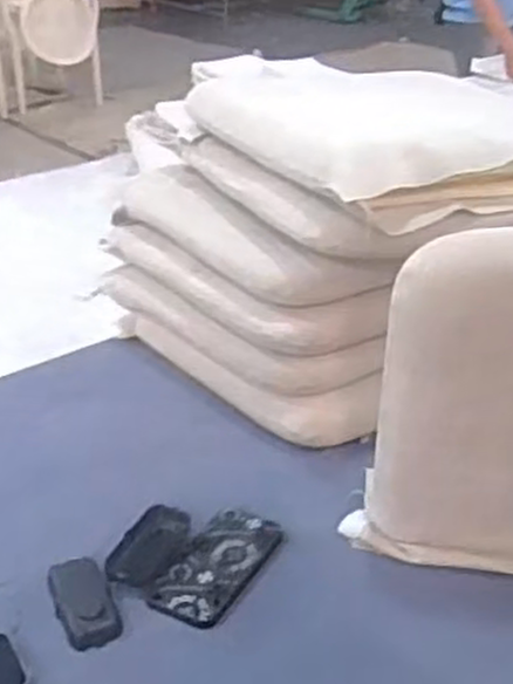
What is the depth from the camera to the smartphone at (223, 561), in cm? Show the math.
Opposite edges: (258, 516), (174, 618)
True span across the view ~ 13.7 cm
Span in pixels = sqrt((258 - 174)**2 + (618 - 516)**2) = 132 px
Focal length ~ 890 px
Depth = focal length * true span / span in pixels = 890 * 13.7 / 132 = 92.4 cm
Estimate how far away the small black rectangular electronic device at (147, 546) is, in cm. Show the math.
Opposite edges: (182, 510), (117, 583)
True span across the view ~ 10.1 cm
Span in pixels = sqrt((182 - 117)**2 + (583 - 510)**2) = 98 px
Depth = focal length * true span / span in pixels = 890 * 10.1 / 98 = 91.7 cm
